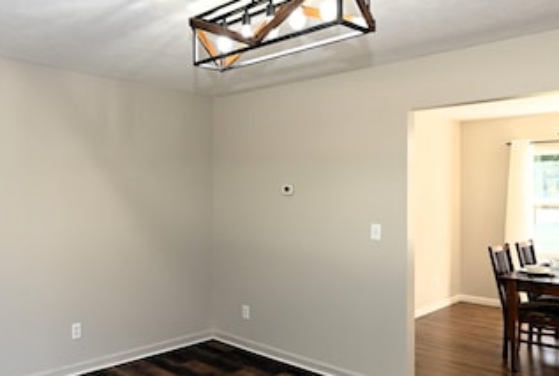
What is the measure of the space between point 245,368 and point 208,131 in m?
2.24

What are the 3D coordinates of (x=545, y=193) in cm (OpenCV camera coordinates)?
(316, 6, 728)

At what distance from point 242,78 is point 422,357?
2.96 metres

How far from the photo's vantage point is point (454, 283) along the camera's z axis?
7714 mm

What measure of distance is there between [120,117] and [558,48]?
3072mm

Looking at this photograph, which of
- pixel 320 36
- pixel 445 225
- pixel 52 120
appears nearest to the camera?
pixel 320 36

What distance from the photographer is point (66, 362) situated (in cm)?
388

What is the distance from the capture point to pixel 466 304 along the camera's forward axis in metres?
7.52

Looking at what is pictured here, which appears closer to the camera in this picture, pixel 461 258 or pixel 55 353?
pixel 55 353

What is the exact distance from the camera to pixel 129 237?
4.41m

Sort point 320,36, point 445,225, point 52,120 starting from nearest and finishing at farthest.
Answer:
point 320,36
point 52,120
point 445,225

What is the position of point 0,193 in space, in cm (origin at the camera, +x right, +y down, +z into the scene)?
(-201, 4, 346)

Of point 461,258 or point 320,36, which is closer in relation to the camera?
point 320,36

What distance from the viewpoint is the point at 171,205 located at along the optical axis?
4.79 m

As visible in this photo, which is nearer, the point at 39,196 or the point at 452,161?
the point at 39,196

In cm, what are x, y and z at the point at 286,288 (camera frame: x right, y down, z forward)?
(2, 87, 468)

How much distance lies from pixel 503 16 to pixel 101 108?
2861 millimetres

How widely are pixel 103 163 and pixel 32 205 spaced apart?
73 cm

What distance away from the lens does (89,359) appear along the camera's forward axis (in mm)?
4056

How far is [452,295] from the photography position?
7.64 m

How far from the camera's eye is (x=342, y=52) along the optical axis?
3819mm

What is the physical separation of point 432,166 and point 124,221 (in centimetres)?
429

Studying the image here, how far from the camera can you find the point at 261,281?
4850 mm
